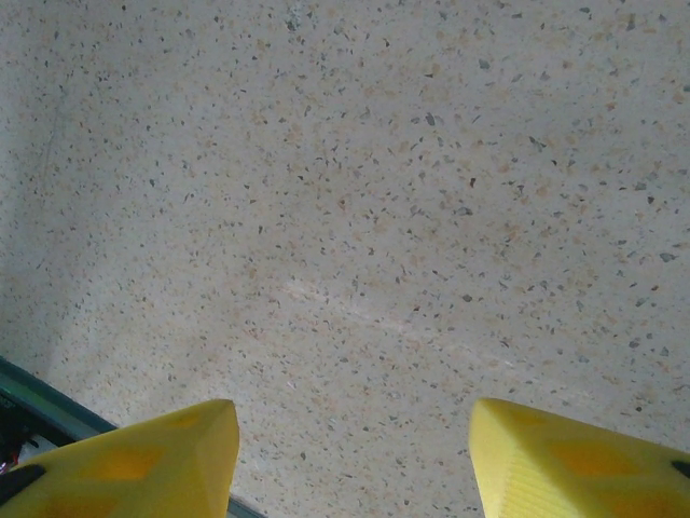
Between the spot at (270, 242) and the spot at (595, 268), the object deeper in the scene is the spot at (270, 242).
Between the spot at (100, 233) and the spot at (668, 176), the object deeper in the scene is the spot at (100, 233).
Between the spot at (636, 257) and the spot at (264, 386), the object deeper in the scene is the spot at (264, 386).
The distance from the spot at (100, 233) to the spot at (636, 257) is 0.280 m.
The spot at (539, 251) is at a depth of 0.162 m.
